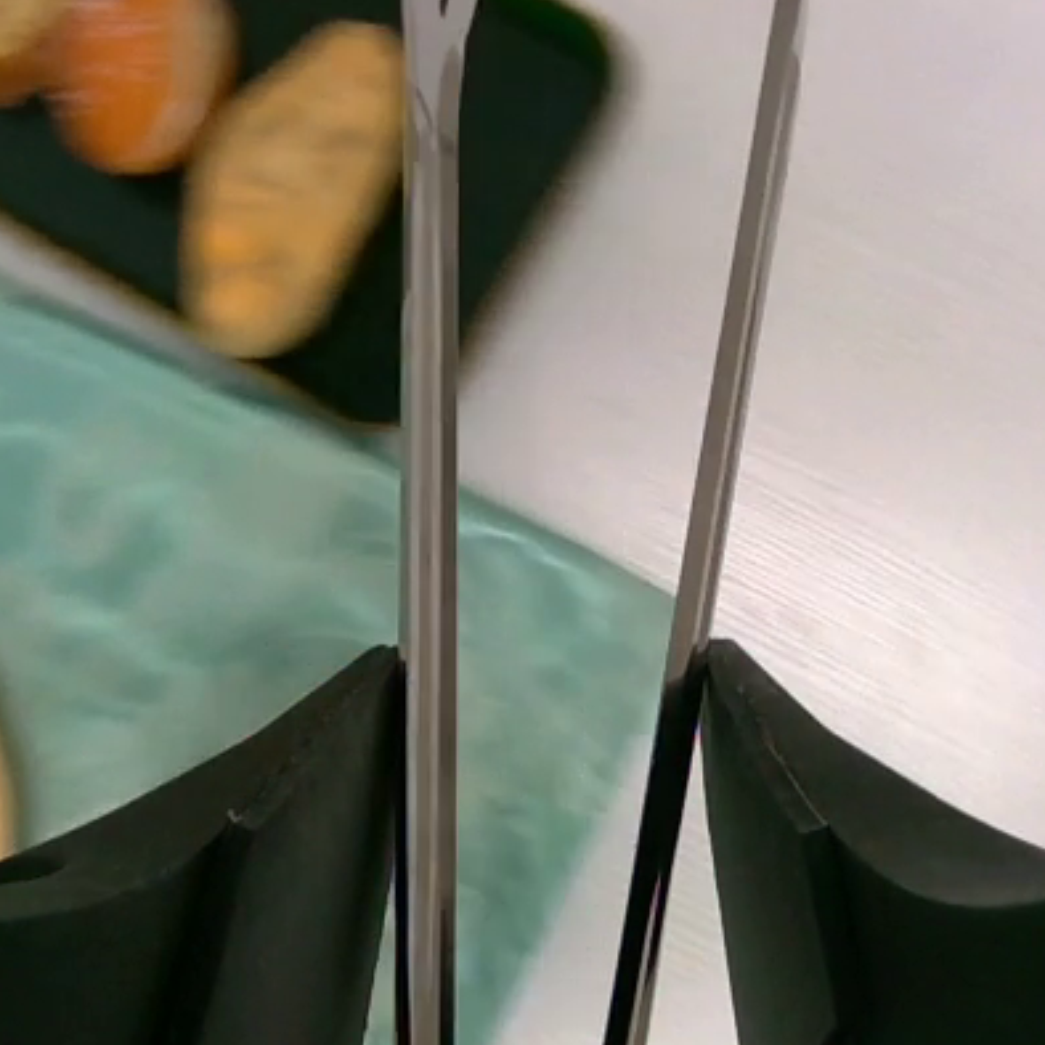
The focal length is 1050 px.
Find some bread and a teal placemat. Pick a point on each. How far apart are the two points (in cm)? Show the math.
Bread: at (301, 157), depth ≈ 35.8 cm
Teal placemat: at (147, 555), depth ≈ 38.9 cm
Gap across the image ≈ 15.2 cm
Depth gap = 38.9 − 35.8 = 3.1 cm
Distance = √(gap across the image² + depth gap²) = √(15.2² + 3.1²) = 15.5 cm
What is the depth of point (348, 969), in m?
0.109
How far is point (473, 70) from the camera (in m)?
0.411
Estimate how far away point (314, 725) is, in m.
0.109
